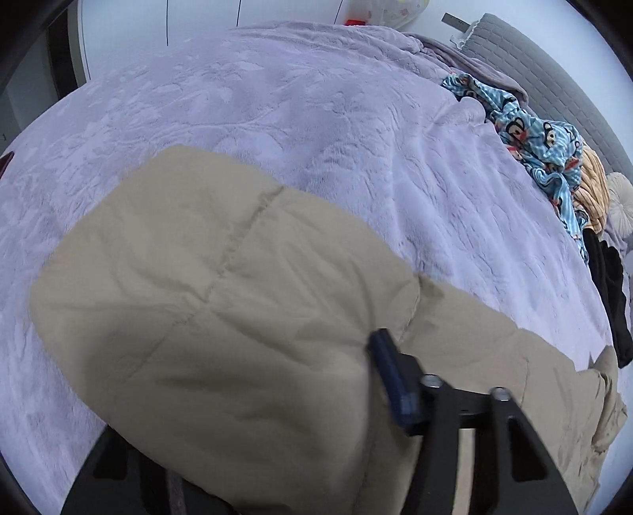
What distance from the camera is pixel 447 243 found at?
0.173 meters

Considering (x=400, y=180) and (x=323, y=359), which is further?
(x=400, y=180)

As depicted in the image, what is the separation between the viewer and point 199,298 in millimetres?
99

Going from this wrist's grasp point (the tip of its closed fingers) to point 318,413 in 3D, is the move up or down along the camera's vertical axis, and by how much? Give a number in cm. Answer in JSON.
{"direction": "down", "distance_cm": 1.9}

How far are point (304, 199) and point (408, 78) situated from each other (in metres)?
0.431

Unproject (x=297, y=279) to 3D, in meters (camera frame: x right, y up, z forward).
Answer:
(-0.009, -0.004, 0.110)

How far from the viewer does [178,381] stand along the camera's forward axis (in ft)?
0.267

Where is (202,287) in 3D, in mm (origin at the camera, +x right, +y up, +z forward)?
(-51, -7, 101)

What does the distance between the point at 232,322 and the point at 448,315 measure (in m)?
0.116

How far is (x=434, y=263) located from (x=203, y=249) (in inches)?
5.66

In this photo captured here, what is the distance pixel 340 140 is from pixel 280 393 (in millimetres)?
184

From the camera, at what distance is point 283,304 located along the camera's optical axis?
10.3 cm

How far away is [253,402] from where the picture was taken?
3.30 inches

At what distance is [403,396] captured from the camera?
0.219 ft

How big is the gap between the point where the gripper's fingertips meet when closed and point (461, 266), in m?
0.124

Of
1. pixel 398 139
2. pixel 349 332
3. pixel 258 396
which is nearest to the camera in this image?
pixel 258 396

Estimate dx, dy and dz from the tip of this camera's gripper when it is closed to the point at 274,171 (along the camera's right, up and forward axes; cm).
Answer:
(-2.9, 10.2, 2.5)

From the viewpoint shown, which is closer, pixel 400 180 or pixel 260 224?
pixel 260 224

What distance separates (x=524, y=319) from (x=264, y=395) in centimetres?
23.4

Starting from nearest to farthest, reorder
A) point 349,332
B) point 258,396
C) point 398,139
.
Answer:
point 258,396 < point 349,332 < point 398,139

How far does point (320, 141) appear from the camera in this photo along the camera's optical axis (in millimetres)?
177

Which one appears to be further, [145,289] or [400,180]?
[400,180]

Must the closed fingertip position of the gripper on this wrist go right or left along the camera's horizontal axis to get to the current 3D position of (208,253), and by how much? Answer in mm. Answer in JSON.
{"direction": "left", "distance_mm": 52}

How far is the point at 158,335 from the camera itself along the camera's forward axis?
86 millimetres

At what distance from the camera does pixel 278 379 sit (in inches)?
3.45

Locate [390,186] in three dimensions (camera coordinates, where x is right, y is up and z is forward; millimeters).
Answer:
(54, 64, 172)

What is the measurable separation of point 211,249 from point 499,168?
430 mm
